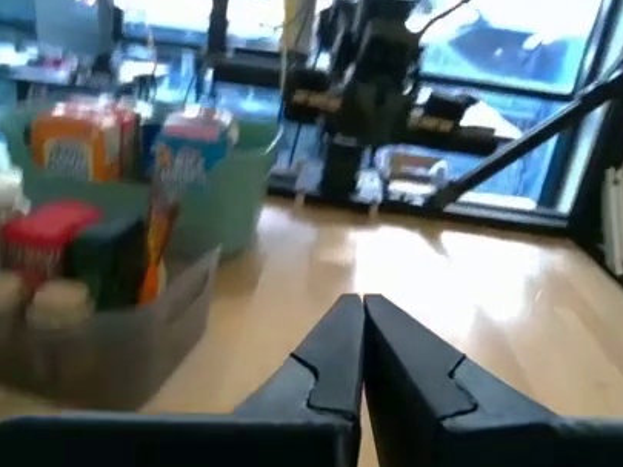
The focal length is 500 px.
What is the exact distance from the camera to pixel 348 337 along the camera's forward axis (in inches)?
3.22

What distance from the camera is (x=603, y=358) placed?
1.457 ft

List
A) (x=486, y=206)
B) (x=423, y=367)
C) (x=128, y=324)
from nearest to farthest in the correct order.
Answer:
(x=423, y=367) < (x=128, y=324) < (x=486, y=206)

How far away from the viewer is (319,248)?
59.0 centimetres

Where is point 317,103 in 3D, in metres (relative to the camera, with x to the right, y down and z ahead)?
(0.007, -0.137, 0.523)

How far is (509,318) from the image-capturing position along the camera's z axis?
0.490 meters

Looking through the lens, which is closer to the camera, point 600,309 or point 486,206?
point 600,309

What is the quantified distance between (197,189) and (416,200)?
368 millimetres

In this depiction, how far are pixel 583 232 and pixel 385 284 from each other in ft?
1.224

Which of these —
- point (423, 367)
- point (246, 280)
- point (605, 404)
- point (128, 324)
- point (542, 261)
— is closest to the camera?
point (423, 367)

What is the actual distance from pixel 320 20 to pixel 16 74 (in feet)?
4.828

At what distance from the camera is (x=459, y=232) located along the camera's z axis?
70.4cm

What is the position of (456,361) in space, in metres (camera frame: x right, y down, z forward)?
(0.021, 0.019, 0.073)

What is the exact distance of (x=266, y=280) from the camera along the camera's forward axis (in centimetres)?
50.0

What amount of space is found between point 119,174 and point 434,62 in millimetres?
3070

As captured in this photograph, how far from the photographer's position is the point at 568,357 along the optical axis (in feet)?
1.441

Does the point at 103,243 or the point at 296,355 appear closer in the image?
the point at 296,355

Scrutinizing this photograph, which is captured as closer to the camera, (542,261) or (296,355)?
(296,355)

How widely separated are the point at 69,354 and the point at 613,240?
2.130ft

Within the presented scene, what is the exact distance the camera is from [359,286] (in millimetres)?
512

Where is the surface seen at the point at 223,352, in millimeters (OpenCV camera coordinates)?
(-67, 92, 383)

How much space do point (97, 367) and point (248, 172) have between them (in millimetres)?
266

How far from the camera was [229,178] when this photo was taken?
0.494 meters
